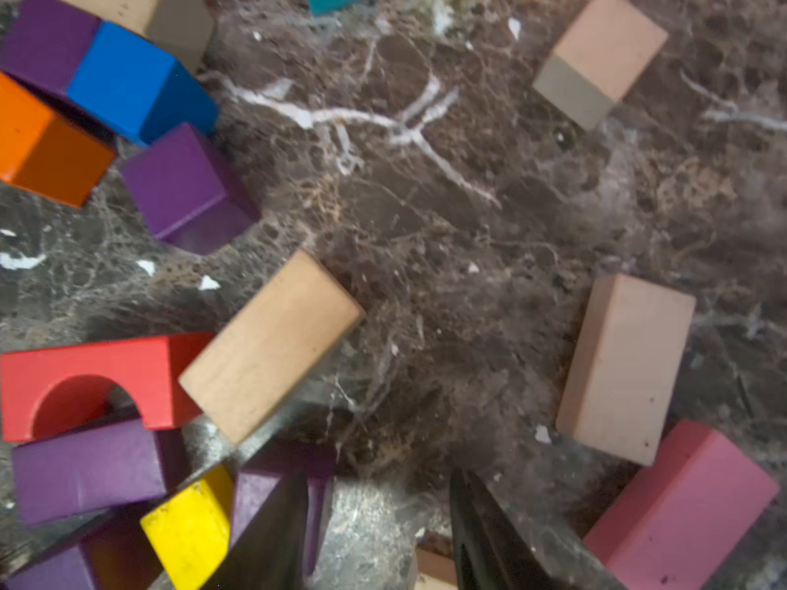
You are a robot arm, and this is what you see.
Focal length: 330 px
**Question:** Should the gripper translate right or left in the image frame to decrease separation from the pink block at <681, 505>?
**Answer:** Right.

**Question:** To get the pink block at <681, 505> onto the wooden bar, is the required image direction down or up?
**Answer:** Up.

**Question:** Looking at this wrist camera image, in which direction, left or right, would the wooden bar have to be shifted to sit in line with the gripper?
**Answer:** Left.

